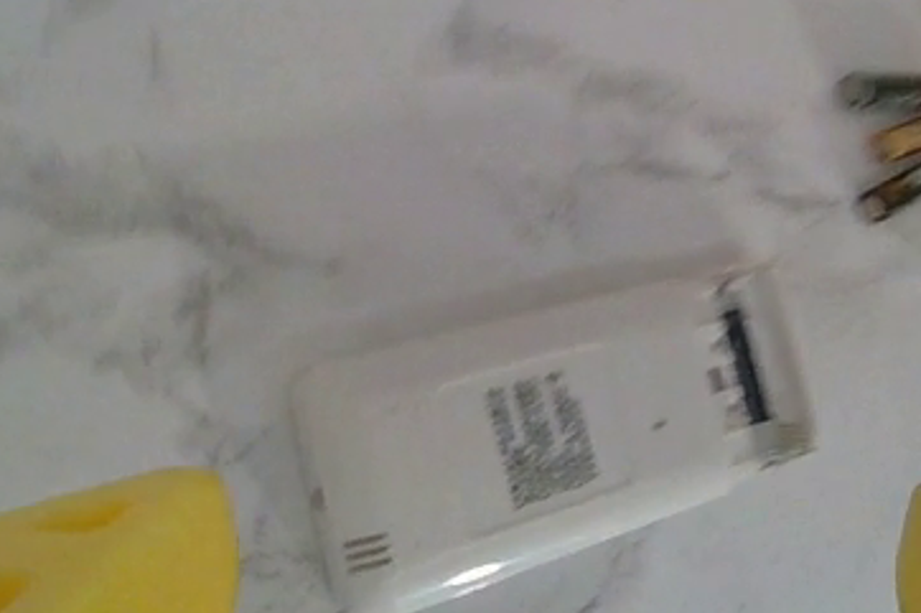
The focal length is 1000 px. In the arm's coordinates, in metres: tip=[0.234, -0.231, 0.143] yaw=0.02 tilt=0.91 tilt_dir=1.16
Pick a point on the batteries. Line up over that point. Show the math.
Batteries: pixel (909, 133)
Spot straight below the gripper: (277, 513)
Offset right in the picture ≈ 0.175 m
Offset up in the picture ≈ 0.113 m
Picture right, in the arm's axes = (cos(yaw), sin(yaw)) = (cos(0.02), sin(0.02)) = (1.000, 0.020)
Picture up, in the arm's axes = (-sin(yaw), cos(yaw)) = (-0.020, 1.000)
Move = offset right × picture right + offset up × picture up = 0.175 × (1.000, 0.020) + 0.113 × (-0.020, 1.000) = (0.173, 0.117) m
Goal = tip + move = (0.234, -0.231) + (0.173, 0.117) = (0.407, -0.114) m
Length of the move = √(0.173² + 0.117²) = 0.209 m
Lined up before the move (within 0.02 m)? 0.209 ≥ 0.02, so no
